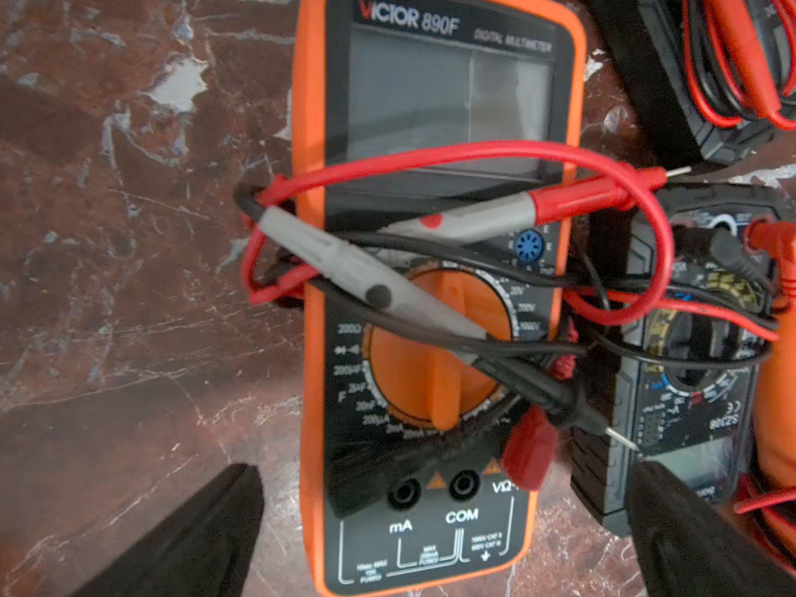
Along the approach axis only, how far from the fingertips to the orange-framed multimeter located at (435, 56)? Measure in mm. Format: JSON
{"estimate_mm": 49}

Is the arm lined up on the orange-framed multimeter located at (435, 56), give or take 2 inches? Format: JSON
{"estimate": false}

